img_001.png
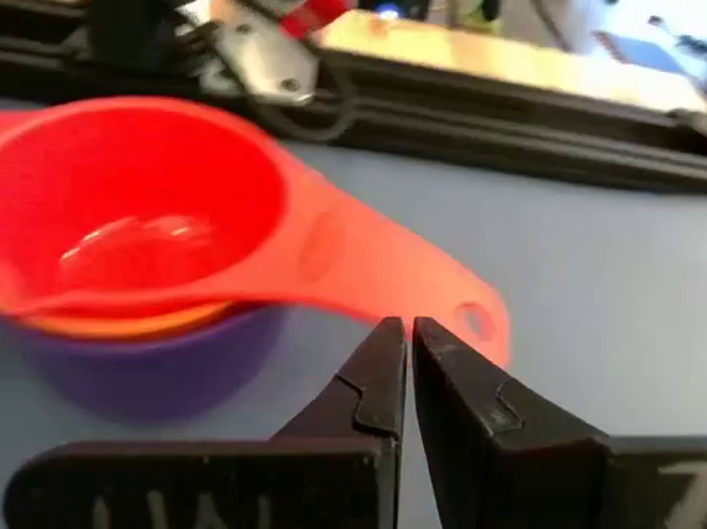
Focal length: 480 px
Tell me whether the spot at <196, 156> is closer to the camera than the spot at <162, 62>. Yep
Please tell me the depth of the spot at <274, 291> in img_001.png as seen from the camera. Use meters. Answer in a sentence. The spot at <274, 291> in img_001.png sits about 0.110 metres away.
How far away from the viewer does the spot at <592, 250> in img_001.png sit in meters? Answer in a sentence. It's 0.230 metres away.
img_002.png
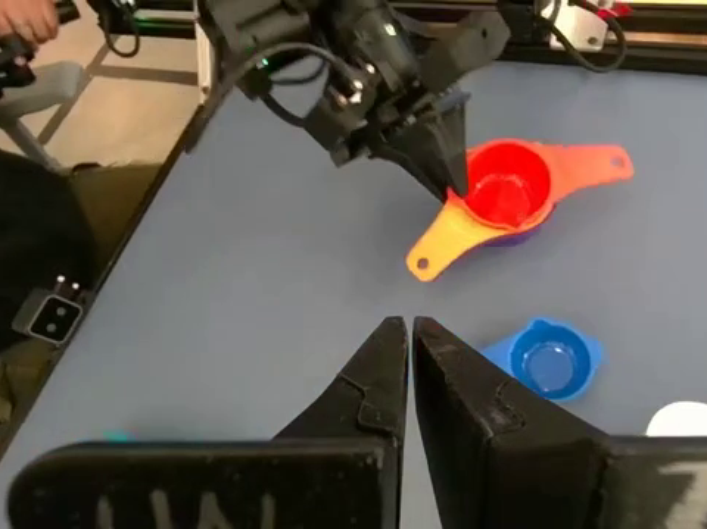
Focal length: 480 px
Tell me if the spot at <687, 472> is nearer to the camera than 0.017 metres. Nope
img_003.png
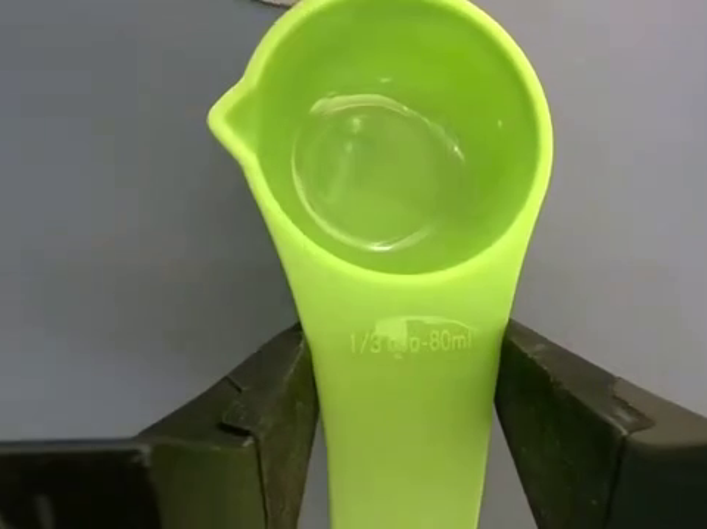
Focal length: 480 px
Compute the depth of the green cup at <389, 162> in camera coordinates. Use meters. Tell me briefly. About 0.110 metres.
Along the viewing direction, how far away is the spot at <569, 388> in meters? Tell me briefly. 0.073 metres or so.
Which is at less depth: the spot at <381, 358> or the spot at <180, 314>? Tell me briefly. The spot at <381, 358>, it seems.
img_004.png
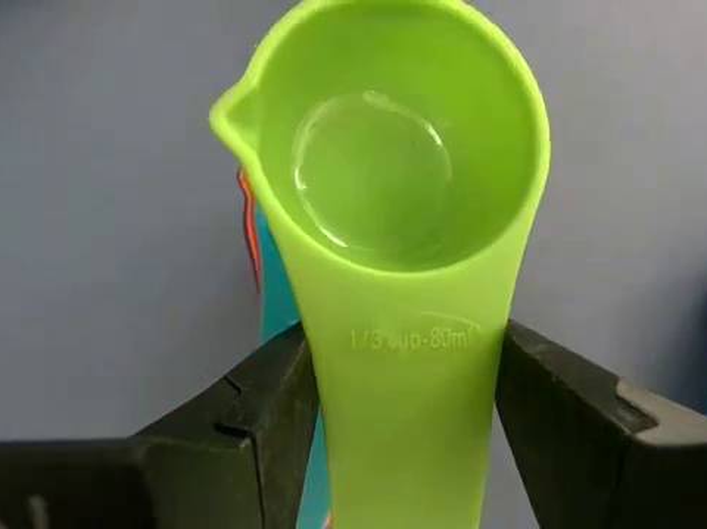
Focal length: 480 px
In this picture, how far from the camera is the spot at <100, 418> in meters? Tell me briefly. Roughly 0.197 metres from the viewpoint.
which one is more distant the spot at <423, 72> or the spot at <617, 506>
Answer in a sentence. The farther one is the spot at <423, 72>.
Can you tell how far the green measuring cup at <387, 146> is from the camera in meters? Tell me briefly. About 0.104 metres from the camera.
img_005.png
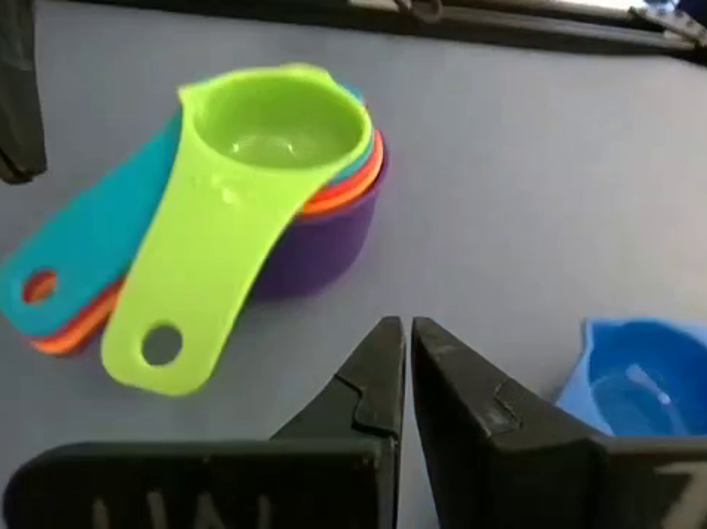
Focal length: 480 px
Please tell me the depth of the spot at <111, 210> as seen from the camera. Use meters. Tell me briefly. Somewhere near 0.147 metres.
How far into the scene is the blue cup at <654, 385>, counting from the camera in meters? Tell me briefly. Looks like 0.181 metres.
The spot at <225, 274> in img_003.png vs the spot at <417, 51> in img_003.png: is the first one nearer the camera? Nope
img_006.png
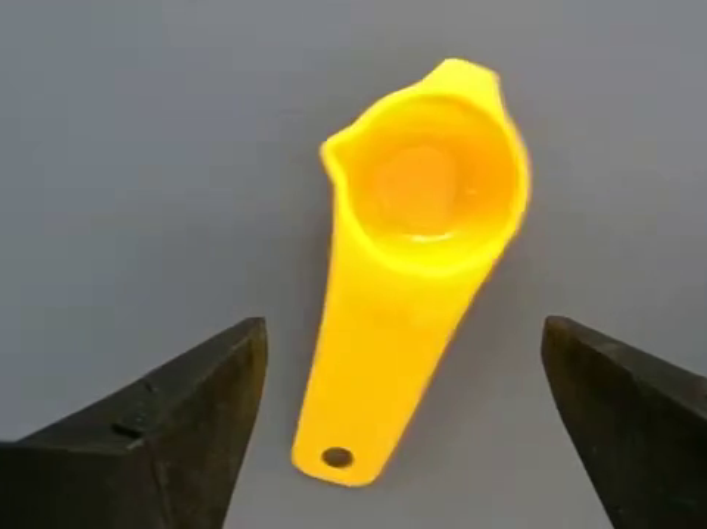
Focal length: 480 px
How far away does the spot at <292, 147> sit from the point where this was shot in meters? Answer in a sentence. I'd say 0.171 metres.
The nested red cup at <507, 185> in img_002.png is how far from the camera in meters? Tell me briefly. Roughly 0.411 metres from the viewpoint.
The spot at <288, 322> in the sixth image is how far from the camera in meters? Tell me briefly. Depth: 0.177 metres.
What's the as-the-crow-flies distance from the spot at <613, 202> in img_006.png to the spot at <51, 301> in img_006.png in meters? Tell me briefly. Around 0.210 metres.
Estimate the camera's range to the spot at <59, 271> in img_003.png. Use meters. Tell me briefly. 0.147 metres or so.
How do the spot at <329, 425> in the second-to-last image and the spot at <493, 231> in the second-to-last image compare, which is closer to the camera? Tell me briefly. Closer: the spot at <329, 425> in the second-to-last image
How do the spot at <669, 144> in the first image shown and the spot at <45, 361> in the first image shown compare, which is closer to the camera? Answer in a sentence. Pretty sure it's the spot at <45, 361> in the first image shown.
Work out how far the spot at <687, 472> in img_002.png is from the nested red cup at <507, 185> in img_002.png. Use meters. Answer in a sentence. They're about 0.400 metres apart.
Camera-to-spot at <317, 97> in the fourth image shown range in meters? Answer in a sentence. The camera is 0.098 metres from the spot at <317, 97> in the fourth image shown.
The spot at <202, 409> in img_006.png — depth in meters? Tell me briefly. Estimated at 0.073 metres.
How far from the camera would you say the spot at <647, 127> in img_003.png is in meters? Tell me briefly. Around 0.170 metres.
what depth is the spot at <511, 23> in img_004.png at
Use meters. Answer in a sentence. I'd estimate 0.245 metres.
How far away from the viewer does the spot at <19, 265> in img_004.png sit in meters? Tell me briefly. About 0.218 metres.
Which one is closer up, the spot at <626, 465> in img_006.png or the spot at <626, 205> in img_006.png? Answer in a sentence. That's the spot at <626, 465> in img_006.png.
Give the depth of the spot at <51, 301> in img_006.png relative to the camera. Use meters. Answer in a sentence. It's about 0.172 metres away.
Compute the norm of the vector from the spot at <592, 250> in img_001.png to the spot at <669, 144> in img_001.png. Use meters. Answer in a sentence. The distance is about 0.130 metres.
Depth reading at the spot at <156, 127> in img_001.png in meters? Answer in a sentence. The spot at <156, 127> in img_001.png sits about 0.142 metres away.
